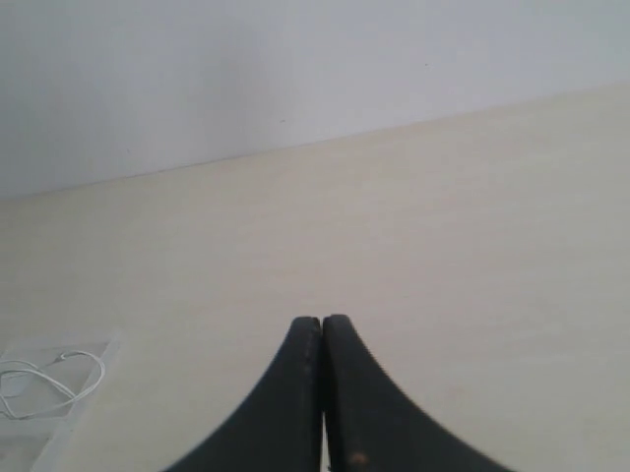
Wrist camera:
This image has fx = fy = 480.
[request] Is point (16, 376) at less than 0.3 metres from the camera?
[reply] No.
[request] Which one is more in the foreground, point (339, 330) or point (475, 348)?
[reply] Point (339, 330).
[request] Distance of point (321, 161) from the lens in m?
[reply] ~0.659 metres.
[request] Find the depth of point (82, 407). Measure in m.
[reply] ~0.381 metres.
